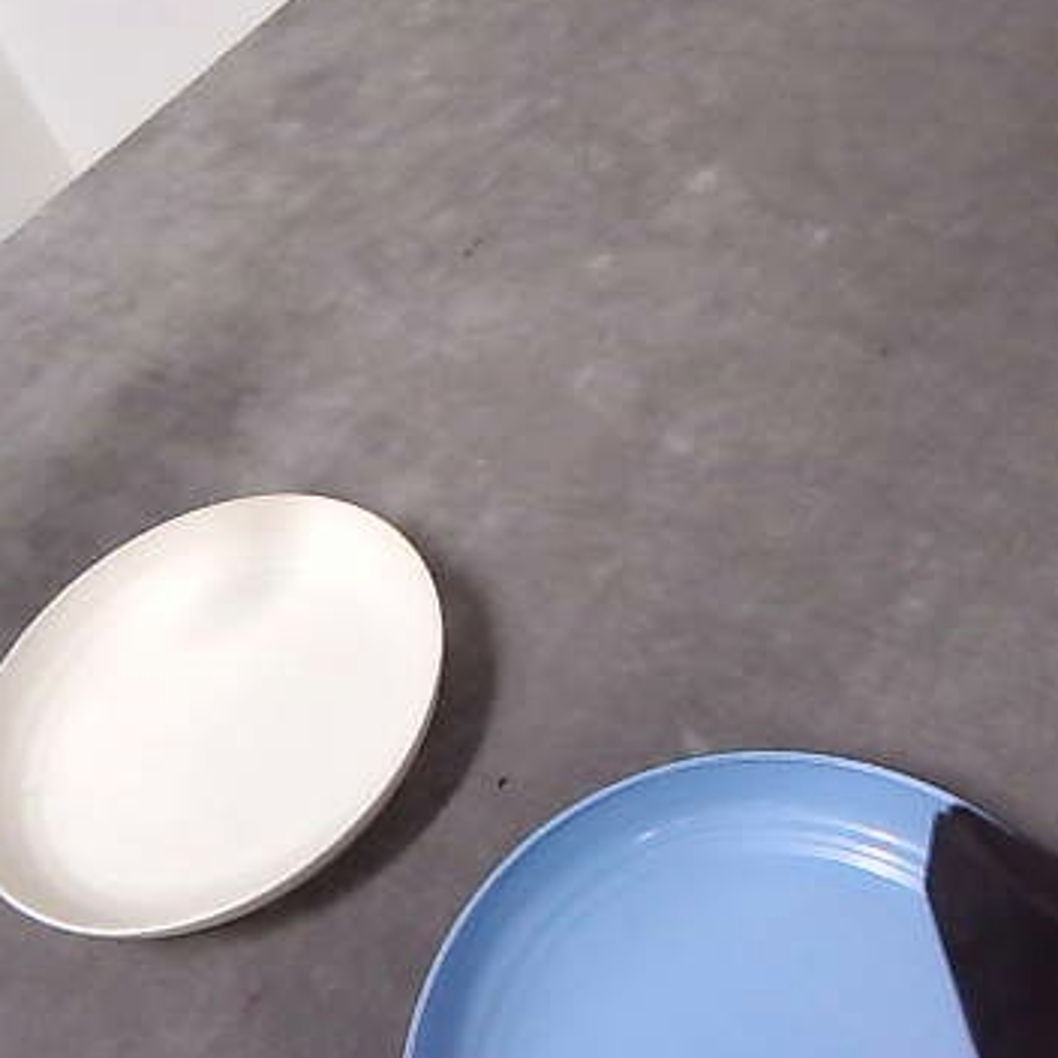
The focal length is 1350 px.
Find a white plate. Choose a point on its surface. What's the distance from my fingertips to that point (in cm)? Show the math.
Where the fingertips would meet: at (440, 853), depth ≈ 12.3 cm
White plate: at (214, 704), depth ≈ 53.5 cm
Forward = object depth - fingertip depth = 53.5 - 12.3 = 41.2 cm
Right of the fingertips ≈ -8.6 cm
Down from the fingertips ≈ 4.0 cm
Straight-line distance = sqrt(forward^2 + right^2 + down^2) = sqrt(41.2^2 + (-8.6)^2 + 4.0^2) = 42.3 cm
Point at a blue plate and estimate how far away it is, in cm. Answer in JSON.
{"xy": [689, 1041], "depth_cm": 38.7}
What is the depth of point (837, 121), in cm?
65.5
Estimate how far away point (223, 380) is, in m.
0.685
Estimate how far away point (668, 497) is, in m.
0.532
